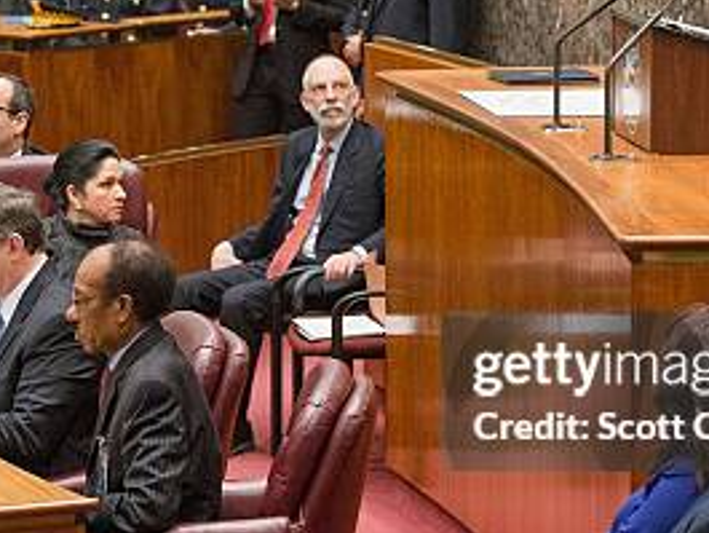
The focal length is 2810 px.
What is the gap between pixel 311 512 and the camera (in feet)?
18.1

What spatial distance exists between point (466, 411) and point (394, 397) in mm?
806

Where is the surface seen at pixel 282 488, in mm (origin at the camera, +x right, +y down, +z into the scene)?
(-143, 439, 5560)

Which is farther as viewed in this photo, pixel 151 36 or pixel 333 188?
pixel 151 36

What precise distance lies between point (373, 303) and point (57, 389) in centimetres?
258

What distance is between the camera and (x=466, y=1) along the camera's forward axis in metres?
10.3

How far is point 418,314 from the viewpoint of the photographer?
786 cm

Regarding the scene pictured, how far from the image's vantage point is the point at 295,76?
1169 cm

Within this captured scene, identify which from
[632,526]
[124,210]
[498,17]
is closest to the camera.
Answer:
[632,526]

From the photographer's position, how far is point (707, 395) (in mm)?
4962

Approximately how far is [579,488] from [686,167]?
746 mm

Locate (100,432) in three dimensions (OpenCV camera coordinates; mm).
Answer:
(-508, 332, 5616)

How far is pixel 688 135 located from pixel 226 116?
5963 millimetres

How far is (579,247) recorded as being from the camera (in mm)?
6138

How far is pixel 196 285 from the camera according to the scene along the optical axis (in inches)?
350

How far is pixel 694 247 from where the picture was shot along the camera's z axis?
5.37 m

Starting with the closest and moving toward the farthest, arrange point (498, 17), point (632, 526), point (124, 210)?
point (632, 526)
point (124, 210)
point (498, 17)

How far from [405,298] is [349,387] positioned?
2.49 m

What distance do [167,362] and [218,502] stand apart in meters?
0.32

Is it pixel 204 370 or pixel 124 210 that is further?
pixel 124 210

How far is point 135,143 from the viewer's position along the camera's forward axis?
11841mm

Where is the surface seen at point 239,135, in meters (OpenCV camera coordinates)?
(-0.49, -0.56, 11.92)

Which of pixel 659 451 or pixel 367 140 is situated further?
pixel 367 140
